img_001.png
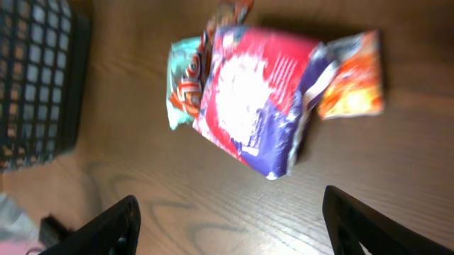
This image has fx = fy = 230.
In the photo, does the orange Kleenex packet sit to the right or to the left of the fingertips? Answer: Right.
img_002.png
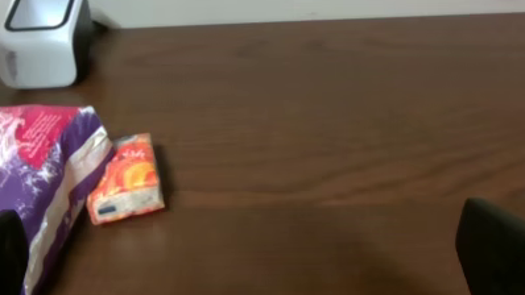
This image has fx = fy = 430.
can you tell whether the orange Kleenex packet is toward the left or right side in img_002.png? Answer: Left.
